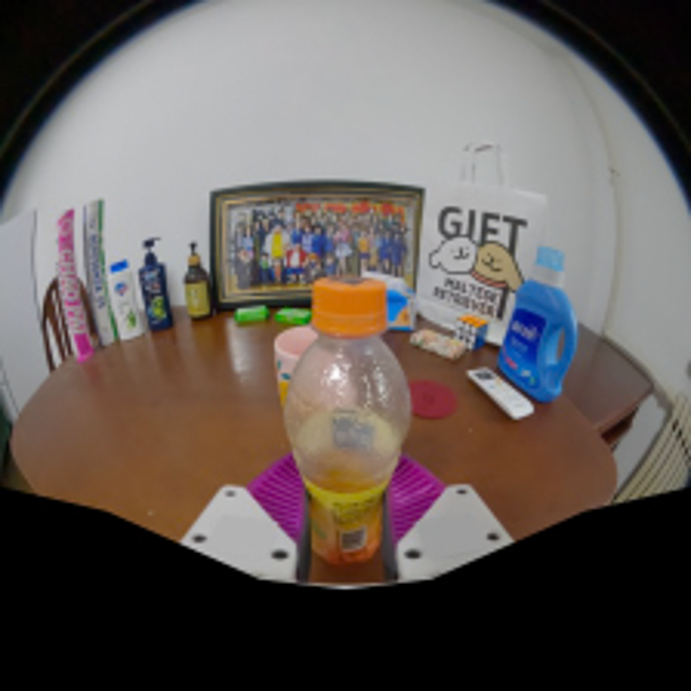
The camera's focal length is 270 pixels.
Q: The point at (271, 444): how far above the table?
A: Approximately 0.0 cm.
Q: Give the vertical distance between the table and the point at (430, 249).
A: Approximately 18.3 cm.
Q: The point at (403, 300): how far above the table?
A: Approximately 7.0 cm.
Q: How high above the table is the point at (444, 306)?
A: Approximately 5.3 cm.
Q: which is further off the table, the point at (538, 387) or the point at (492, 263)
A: The point at (492, 263).
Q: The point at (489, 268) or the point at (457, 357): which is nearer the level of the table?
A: The point at (457, 357).
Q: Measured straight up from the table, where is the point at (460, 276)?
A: Approximately 13.5 cm.
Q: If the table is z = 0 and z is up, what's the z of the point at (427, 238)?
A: Approximately 20.9 cm.
